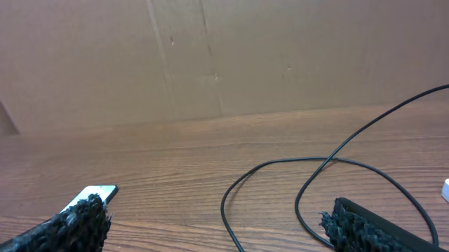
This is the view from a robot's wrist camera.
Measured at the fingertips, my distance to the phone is 400 millimetres.
